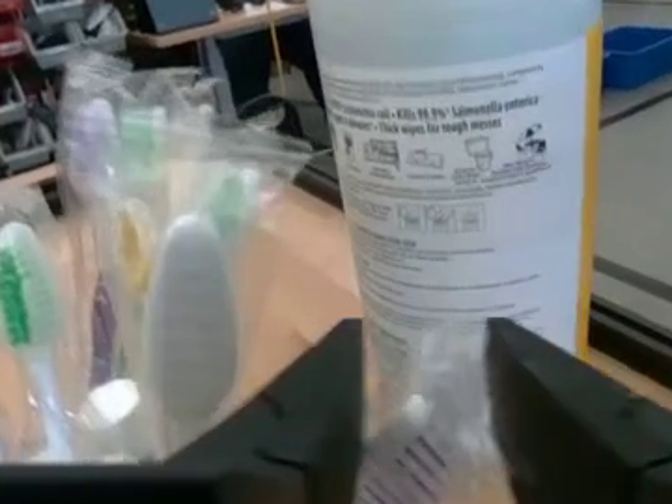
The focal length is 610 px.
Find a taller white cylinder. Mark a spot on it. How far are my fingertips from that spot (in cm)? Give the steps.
Where the fingertips would meet: pixel (423, 342), depth ≈ 10.9 cm
Taller white cylinder: pixel (460, 30), depth ≈ 18.2 cm
Ahead = object depth - fingertip depth = 18.2 - 10.9 = 7.3 cm
Right of the fingertips ≈ 1.8 cm
Down from the fingertips ≈ -8.2 cm
Straight-line distance = √(ahead² + right² + down²) = √(7.3² + 1.8² + (-8.2)²) = 11.1 cm
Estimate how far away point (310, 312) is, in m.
0.405
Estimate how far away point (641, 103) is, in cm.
297.7
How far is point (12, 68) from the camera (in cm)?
189.4
